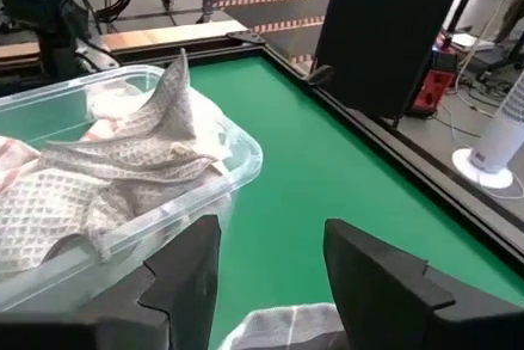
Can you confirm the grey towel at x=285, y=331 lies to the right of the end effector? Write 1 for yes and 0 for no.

1

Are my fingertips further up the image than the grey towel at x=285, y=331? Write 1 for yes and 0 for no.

1

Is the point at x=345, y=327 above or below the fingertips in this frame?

below

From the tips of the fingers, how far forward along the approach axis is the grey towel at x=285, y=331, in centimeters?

5.1 cm

